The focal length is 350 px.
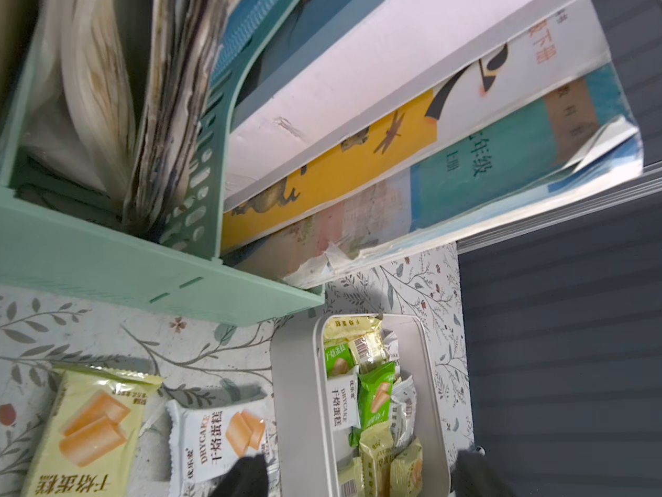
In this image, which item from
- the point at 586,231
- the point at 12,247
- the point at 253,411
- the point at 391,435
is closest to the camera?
the point at 12,247

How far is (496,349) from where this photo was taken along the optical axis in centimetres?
67.0

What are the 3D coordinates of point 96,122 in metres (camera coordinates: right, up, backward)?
(-0.110, 0.055, -0.180)

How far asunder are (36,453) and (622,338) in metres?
0.723

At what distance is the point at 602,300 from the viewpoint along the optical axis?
0.581 metres

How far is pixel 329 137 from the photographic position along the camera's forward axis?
222 millimetres

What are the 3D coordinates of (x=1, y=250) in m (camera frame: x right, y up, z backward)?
(-0.135, -0.001, -0.156)

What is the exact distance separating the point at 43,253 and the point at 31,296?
0.188 feet

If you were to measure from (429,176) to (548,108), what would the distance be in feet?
0.180

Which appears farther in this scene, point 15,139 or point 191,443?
point 191,443

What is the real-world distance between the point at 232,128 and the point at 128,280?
0.320 ft

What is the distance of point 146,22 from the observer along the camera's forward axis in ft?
0.465

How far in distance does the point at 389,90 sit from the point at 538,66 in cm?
7.2

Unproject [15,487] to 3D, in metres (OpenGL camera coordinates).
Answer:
(-0.149, -0.106, -0.172)

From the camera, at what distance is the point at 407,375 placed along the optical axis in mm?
411

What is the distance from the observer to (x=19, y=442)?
0.583 ft

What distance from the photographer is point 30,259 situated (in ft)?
0.541

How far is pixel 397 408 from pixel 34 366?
0.306m

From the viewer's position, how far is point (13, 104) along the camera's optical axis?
0.469ft

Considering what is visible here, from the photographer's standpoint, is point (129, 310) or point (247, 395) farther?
point (247, 395)

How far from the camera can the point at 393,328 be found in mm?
420

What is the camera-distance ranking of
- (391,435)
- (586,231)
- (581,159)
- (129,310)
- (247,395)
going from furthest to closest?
(586,231) > (391,435) > (247,395) > (129,310) > (581,159)

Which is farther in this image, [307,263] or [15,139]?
[307,263]
